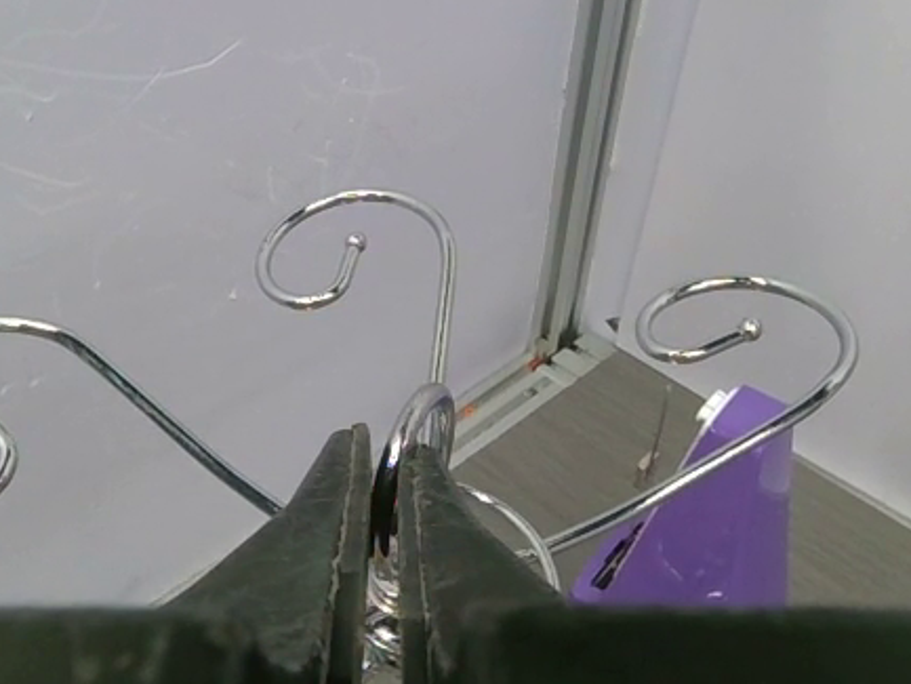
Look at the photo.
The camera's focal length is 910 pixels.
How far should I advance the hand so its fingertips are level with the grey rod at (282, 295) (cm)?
26.9 cm
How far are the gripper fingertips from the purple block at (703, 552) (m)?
0.306 m
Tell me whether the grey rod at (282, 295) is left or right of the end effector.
left
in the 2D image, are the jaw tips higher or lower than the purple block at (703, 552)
higher
